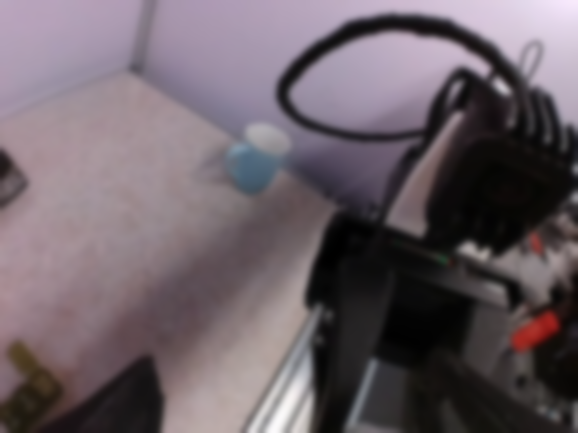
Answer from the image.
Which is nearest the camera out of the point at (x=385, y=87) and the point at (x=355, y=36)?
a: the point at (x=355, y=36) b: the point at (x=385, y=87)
a: the point at (x=355, y=36)

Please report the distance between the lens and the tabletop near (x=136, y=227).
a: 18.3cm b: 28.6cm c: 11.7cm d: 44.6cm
d: 44.6cm

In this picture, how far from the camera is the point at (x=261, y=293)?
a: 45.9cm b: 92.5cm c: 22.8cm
a: 45.9cm

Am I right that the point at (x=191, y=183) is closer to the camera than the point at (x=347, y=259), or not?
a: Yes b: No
b: No

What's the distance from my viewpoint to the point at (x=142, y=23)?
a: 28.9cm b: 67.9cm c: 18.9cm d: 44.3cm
b: 67.9cm

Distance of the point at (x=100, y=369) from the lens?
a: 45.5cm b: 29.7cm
b: 29.7cm

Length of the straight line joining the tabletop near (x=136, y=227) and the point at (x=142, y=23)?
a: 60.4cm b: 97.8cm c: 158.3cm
a: 60.4cm

